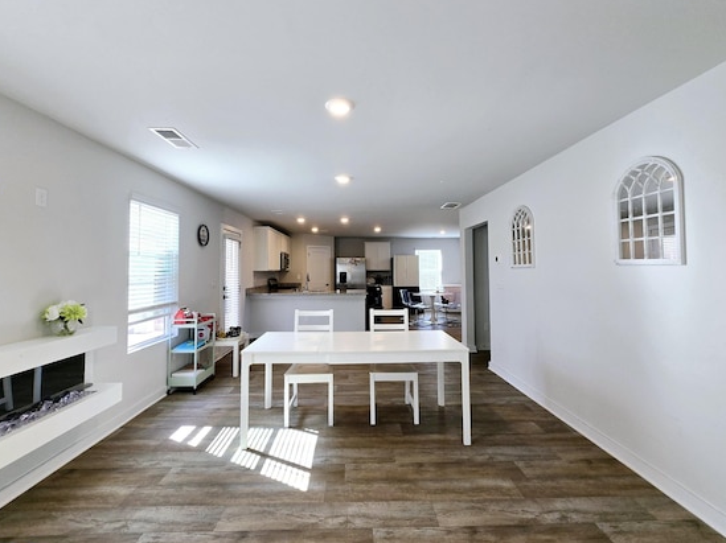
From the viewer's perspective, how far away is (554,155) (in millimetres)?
3047

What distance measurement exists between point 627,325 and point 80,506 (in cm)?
353

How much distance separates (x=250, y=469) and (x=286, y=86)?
2431 millimetres

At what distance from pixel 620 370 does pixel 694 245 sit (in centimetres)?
99

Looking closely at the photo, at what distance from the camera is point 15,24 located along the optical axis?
1.39m

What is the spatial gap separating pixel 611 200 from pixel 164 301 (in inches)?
166

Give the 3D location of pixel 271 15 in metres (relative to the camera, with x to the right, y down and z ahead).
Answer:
(-0.36, -1.03, 1.33)

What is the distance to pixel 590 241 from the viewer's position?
2664mm

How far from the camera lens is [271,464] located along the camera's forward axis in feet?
7.99

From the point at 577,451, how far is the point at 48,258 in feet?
12.9

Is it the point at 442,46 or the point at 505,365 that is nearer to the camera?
the point at 442,46

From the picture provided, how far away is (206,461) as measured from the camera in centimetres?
248

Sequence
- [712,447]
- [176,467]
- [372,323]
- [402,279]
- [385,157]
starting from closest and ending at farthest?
1. [712,447]
2. [176,467]
3. [385,157]
4. [372,323]
5. [402,279]

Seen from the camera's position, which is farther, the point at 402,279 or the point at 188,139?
the point at 402,279

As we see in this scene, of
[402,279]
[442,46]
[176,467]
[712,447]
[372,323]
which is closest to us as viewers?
[442,46]

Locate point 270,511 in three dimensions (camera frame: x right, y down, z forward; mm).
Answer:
(-512, 1330, 1975)

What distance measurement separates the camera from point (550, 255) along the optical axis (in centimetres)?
320

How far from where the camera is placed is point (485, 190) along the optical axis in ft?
14.5

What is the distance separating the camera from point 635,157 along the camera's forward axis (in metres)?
2.21

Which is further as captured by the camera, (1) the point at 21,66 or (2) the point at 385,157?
(2) the point at 385,157

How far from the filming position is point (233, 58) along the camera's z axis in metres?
1.62

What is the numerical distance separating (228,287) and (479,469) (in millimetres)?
4491

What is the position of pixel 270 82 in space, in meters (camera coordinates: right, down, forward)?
(-0.50, -1.03, 1.82)
